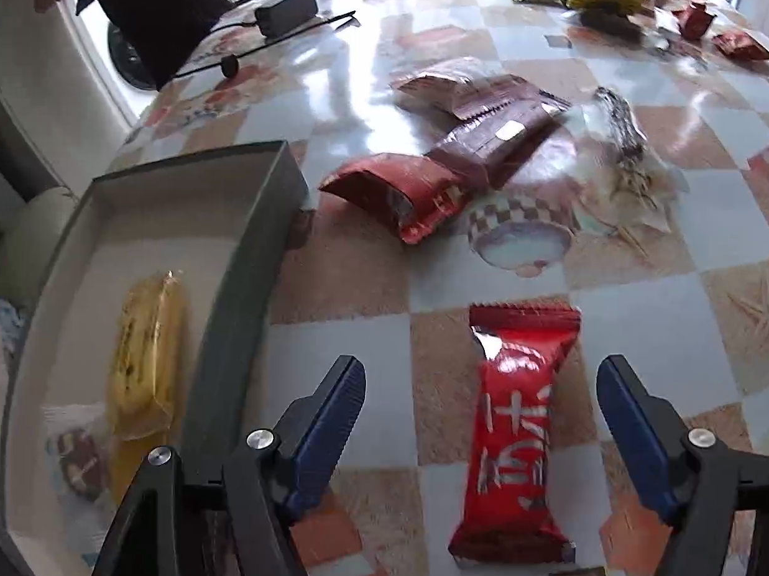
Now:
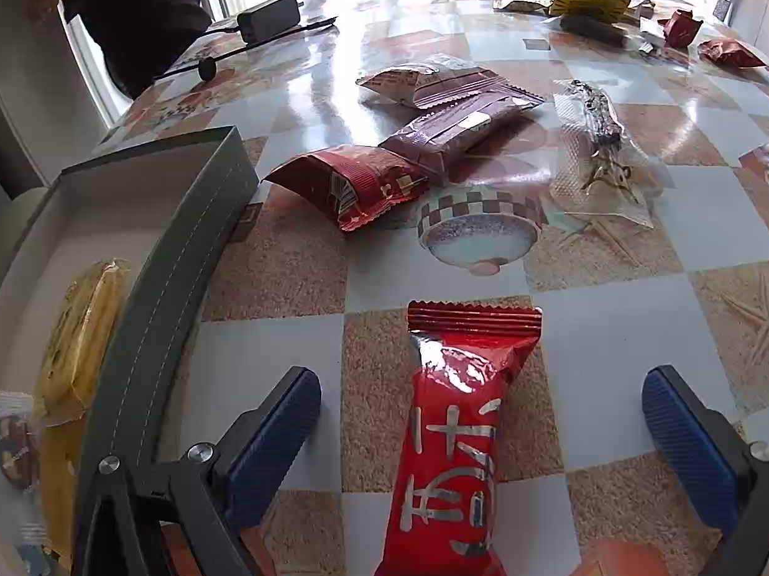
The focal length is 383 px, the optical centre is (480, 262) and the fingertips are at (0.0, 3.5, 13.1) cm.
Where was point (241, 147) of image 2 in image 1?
[291, 159]
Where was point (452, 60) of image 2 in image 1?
[483, 66]
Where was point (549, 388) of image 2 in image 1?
[586, 373]
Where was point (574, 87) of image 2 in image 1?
[598, 94]
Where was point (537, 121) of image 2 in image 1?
[564, 125]
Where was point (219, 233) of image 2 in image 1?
[280, 242]
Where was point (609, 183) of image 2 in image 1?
[633, 192]
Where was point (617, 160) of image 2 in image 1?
[639, 170]
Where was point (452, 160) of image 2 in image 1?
[493, 170]
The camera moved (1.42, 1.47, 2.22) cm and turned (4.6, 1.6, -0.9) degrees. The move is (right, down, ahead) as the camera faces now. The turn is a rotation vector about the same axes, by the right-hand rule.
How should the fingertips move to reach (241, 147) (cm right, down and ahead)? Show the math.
Match in image 1: (291, 159)
Lens distortion: too large to triangulate
Depth by eye ≈ 14.8 cm
Right of the camera ≈ -11.2 cm
Down from the camera ≈ -5.4 cm
From the fingertips = (right, down, depth) - fingertips = (-11.2, -5.4, 14.8) - (0.0, 3.5, 13.1) = (-11.2, -8.9, 1.7) cm
Is that point where the fingertips would close? no
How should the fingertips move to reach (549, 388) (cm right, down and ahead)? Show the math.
Match in image 1: (586, 373)
Lens distortion: too large to triangulate
Depth by eye ≈ 11.2 cm
Right of the camera ≈ 2.1 cm
Down from the camera ≈ 3.9 cm
From the fingertips = (right, down, depth) - fingertips = (2.1, 3.9, 11.2) - (0.0, 3.5, 13.1) = (2.1, 0.4, -1.9) cm
Is that point where the fingertips would close? maybe
